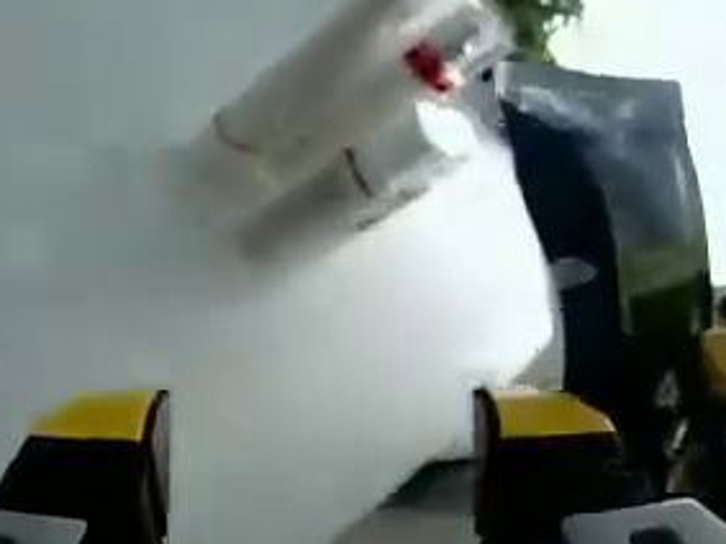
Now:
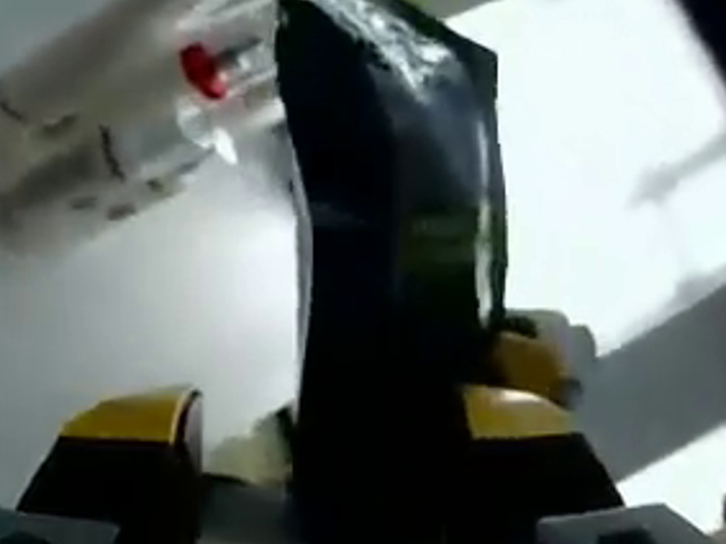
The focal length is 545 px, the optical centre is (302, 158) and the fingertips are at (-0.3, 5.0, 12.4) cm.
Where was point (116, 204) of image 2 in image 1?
[367, 215]
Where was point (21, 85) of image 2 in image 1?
[245, 120]
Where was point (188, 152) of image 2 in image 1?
[435, 159]
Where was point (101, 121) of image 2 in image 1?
[343, 144]
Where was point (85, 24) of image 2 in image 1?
[301, 51]
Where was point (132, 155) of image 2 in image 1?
[379, 171]
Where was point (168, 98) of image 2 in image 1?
[402, 103]
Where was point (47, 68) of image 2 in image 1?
[270, 100]
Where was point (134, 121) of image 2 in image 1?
[375, 135]
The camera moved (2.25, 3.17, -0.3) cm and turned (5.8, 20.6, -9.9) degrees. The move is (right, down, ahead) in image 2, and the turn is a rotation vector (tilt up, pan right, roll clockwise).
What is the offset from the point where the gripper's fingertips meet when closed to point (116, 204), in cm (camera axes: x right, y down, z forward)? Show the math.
In image 1: (367, 215)
Lens distortion: small
Without the rotation = (367, 215) rotated by (-5.8, -20.6, 9.9) degrees = (152, 267)
Shift in y = 267 - 204 = 63 px
Pixels from centre = 267 - 158 = 109 px
Depth = (focal length * move down - pixels from centre * move ahead) / shift = (545 * 3.17 - 109 * (-0.3)) / 63 = (1727.65 - (-32.7)) / 63 = 1760.35 / 63 = 27.9 cm
Right of the camera ≈ -9.9 cm
Down from the camera ≈ 2.4 cm
Offset = (right, down, depth) - fingertips = (-9.9, 2.4, 27.9) - (-0.3, 5.0, 12.4) = (-9.6, -2.6, 15.5) cm
Is that point where the fingertips would close? no
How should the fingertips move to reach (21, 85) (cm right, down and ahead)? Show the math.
In image 1: (245, 120)
Lens distortion: too large to triangulate
Depth ≈ 24.9 cm
Right of the camera ≈ -14.3 cm
Down from the camera ≈ -3.7 cm
Offset = (right, down, depth) - fingertips = (-14.3, -3.7, 24.9) - (-0.3, 5.0, 12.4) = (-14.0, -8.7, 12.5) cm
Is that point where the fingertips would close? no
